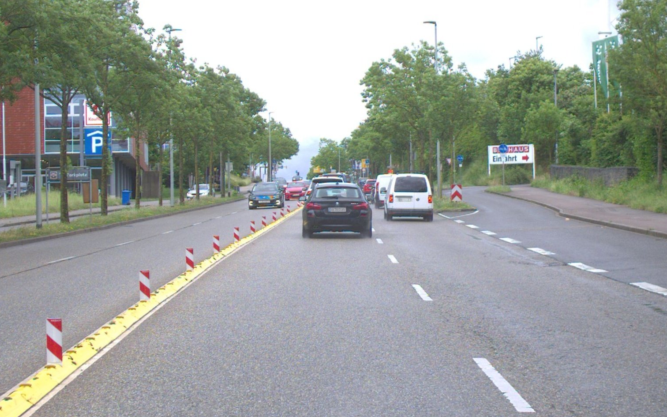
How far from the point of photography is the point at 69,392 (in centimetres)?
1081

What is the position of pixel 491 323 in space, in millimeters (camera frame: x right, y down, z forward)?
(1704, 1238, 16389)

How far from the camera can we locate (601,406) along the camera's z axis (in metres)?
10.5

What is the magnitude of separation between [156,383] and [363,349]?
2908 mm

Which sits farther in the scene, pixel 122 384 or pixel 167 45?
pixel 167 45

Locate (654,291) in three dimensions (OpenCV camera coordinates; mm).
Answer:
(4539, 1169, 21503)

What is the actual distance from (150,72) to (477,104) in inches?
658

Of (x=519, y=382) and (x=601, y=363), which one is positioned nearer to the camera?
(x=519, y=382)

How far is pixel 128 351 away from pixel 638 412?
5084 millimetres

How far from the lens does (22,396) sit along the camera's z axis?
35.3ft

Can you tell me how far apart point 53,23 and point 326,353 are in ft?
101

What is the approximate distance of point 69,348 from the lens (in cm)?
1136

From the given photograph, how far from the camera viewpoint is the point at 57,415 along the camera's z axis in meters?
9.61

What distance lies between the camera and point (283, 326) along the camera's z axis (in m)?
15.7

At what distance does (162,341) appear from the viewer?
14151 mm

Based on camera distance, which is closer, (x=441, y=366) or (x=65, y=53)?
(x=441, y=366)

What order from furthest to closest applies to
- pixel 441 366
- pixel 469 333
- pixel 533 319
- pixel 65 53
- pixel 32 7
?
pixel 65 53 > pixel 32 7 > pixel 533 319 > pixel 469 333 > pixel 441 366

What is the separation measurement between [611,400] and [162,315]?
23.8 feet

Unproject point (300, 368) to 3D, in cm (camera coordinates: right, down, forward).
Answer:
(-26, 129, 1223)

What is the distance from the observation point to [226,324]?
51.8 feet

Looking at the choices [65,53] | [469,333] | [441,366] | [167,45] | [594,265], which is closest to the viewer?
[441,366]

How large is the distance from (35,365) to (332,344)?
10.5 feet

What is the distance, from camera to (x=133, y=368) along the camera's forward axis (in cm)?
1211
